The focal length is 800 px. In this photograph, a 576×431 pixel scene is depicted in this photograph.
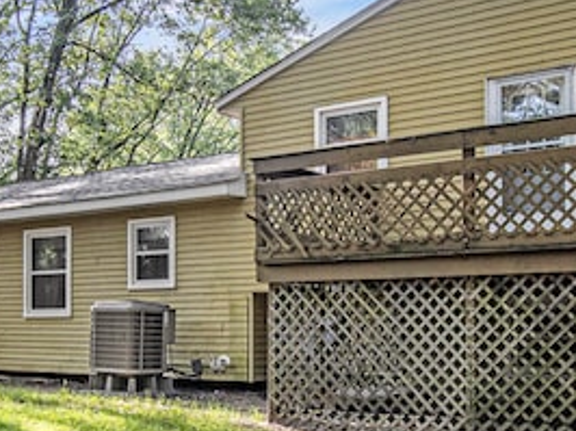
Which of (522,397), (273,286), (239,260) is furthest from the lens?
(239,260)

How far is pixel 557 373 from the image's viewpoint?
23.2ft

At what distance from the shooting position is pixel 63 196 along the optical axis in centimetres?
1268

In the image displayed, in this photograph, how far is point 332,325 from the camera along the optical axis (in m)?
8.30

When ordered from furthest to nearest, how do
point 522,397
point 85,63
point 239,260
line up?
1. point 85,63
2. point 239,260
3. point 522,397

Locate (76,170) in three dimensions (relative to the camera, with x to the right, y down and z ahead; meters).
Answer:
(-7.22, -1.52, 27.32)

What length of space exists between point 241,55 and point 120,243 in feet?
55.6

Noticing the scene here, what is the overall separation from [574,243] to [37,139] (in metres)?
20.7

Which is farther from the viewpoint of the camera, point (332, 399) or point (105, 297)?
point (105, 297)

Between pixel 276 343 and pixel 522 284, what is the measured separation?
258 cm

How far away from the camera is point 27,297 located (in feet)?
43.0

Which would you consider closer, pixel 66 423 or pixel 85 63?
pixel 66 423

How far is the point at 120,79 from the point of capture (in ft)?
89.7

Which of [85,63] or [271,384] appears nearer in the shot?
[271,384]

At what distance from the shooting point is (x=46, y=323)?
1284cm

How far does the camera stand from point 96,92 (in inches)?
1042

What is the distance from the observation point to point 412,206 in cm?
773

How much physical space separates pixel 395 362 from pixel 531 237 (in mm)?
1781

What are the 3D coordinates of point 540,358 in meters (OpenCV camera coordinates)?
(2.23, 1.28, 7.21)

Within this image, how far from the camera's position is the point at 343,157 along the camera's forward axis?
8081 millimetres

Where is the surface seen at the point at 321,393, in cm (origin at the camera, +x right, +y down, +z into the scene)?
(34, 183, 816)

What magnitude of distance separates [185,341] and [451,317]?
5.05m

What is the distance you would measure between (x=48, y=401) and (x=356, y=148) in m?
4.61
